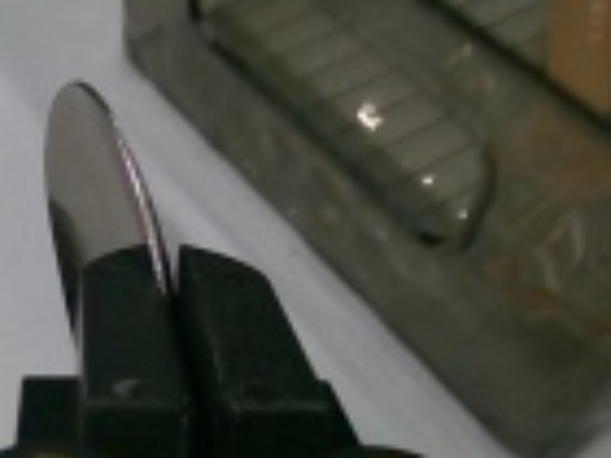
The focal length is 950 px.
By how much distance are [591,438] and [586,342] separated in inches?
1.43

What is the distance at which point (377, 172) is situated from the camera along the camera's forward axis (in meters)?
0.195

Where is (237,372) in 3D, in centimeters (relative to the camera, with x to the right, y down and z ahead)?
(-0.6, 1.2, 7.9)

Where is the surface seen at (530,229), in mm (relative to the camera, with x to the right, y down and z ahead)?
(35, 0, 166)

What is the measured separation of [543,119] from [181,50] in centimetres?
10.3

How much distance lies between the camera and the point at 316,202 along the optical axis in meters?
0.211

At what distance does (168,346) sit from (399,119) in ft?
0.578

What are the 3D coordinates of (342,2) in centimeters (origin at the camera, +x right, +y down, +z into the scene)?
(0.6, -4.0, 17.5)

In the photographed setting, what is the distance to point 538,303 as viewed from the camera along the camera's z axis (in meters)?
0.173

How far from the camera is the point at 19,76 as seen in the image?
24.6 centimetres

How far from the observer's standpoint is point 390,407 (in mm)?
199

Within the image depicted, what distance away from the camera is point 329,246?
0.705 feet

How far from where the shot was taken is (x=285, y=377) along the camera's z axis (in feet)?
0.260

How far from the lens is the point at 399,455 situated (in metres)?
0.075

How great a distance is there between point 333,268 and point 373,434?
41 mm

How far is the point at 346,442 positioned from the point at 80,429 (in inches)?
0.85

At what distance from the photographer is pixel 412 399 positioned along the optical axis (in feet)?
0.660
